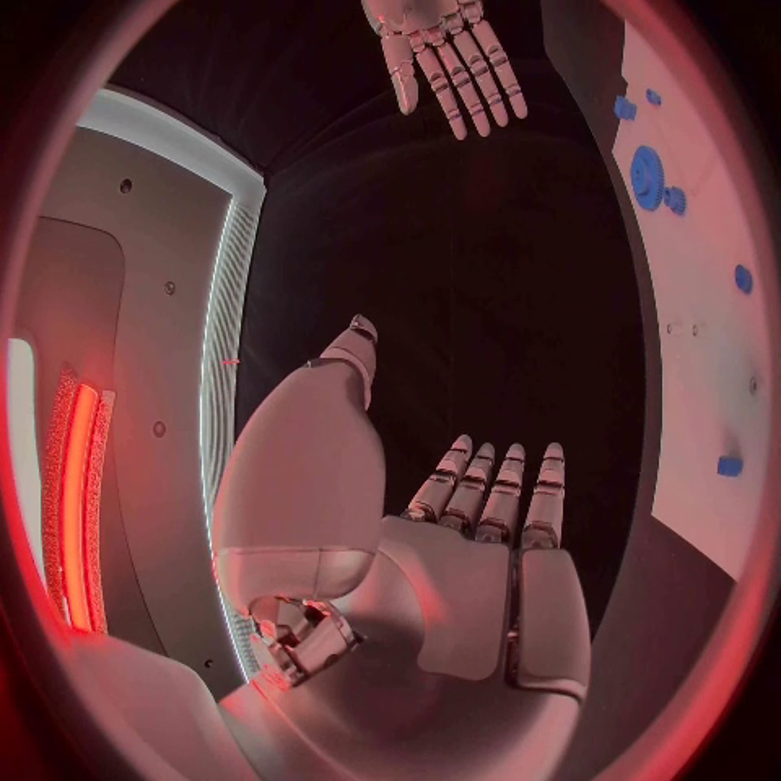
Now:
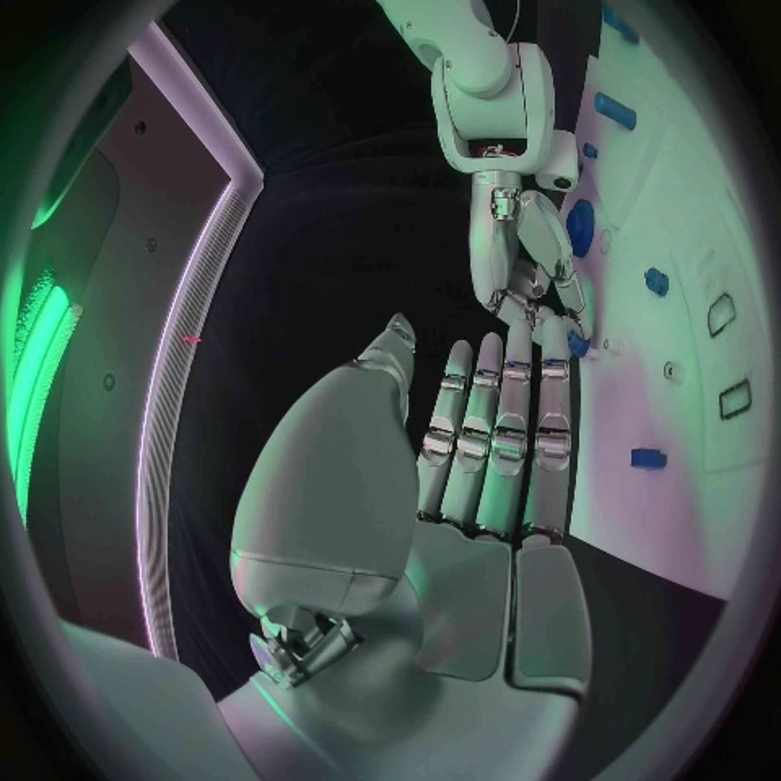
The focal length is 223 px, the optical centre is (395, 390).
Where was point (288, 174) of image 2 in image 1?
[289, 168]
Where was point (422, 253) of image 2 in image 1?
[454, 212]
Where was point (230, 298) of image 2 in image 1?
[260, 311]
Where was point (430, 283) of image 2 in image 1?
[471, 244]
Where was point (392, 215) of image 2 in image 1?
[412, 178]
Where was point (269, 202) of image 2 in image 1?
[275, 203]
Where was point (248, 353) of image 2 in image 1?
[290, 362]
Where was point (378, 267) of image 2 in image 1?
[410, 239]
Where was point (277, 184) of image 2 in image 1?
[279, 183]
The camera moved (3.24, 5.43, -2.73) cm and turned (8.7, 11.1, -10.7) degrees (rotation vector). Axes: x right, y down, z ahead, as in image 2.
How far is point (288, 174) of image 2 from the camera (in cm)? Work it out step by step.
Match in image 1: (289, 168)
Lens distortion: too large to triangulate
Depth: about 103.9 cm
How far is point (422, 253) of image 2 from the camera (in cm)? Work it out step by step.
Match in image 1: (454, 212)
Lens distortion: too large to triangulate
Depth: about 59.7 cm
